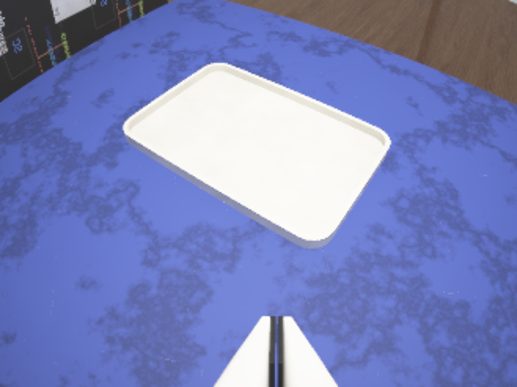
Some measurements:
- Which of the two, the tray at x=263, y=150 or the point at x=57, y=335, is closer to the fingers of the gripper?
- The point at x=57, y=335.
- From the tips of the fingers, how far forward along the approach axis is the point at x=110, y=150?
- ~34.5 centimetres.
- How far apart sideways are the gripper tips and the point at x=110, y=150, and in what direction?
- Left 21.6 centimetres.
